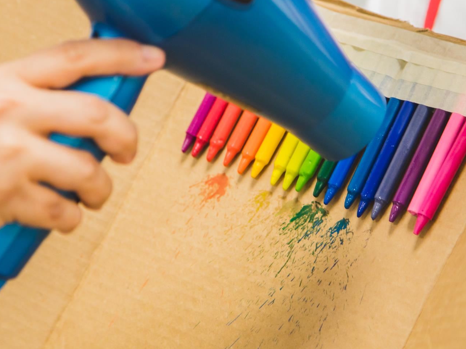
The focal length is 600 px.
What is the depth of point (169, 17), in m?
0.22
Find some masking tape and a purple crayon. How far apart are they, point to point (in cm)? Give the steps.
Masking tape: at (451, 75), depth ≈ 31.6 cm
Purple crayon: at (400, 160), depth ≈ 31.4 cm
Gap in the image plane ≈ 5.2 cm
Depth gap = 31.6 - 31.4 = 0.2 cm
Straight-line distance = √(gap in the image plane² + depth gap²) = √(5.2² + 0.2²) = 5.2 cm
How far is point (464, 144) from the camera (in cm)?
30.3
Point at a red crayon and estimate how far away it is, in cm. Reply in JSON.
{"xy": [209, 126], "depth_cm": 35.6}
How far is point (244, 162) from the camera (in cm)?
34.4
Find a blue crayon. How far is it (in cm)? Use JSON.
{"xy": [385, 154], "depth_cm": 31.8}
